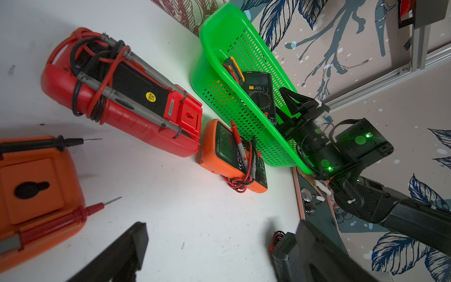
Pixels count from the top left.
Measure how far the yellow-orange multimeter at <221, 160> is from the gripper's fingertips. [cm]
Something like 14.5 cm.
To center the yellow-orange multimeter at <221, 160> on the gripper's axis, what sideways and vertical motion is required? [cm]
Move 0.2 cm left and 4.8 cm down.
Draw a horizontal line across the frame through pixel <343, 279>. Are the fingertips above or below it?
The fingertips appear above pixel <343, 279> in the frame.
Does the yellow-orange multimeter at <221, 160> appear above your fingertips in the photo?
Yes.
